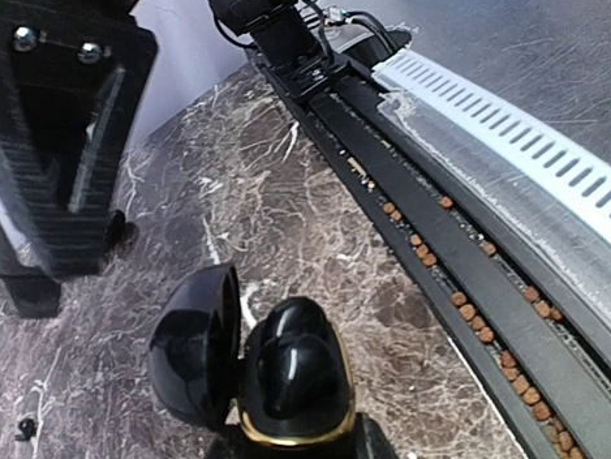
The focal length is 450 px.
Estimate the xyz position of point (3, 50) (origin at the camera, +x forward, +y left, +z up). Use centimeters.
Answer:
(8.9, 7.7, 4.5)

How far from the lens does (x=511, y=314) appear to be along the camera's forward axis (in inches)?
7.62

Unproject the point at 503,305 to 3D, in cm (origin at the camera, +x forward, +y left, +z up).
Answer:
(19.9, -9.5, -3.7)

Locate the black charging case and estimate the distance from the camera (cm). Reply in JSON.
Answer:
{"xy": [298, 378], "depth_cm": 7.5}

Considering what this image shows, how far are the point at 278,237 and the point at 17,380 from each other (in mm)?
330

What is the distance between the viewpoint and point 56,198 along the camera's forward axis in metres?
0.103

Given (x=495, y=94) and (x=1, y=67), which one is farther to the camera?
(x=495, y=94)

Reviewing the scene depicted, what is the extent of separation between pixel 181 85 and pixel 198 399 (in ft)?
2.321

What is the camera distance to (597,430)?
139 millimetres

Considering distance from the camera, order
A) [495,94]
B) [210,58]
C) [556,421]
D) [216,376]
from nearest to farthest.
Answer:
[216,376] < [556,421] < [495,94] < [210,58]

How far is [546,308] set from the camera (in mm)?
190

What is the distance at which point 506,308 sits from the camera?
0.197m

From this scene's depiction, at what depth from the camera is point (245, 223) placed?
35.3cm

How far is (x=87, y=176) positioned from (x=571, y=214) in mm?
216

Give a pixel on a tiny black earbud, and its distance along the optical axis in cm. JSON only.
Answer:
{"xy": [24, 427], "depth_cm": 31.3}

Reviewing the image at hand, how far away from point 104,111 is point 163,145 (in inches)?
19.06

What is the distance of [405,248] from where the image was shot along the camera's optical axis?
25.4 cm

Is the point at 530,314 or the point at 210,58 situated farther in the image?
the point at 210,58

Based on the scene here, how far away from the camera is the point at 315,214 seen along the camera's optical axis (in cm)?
31.6
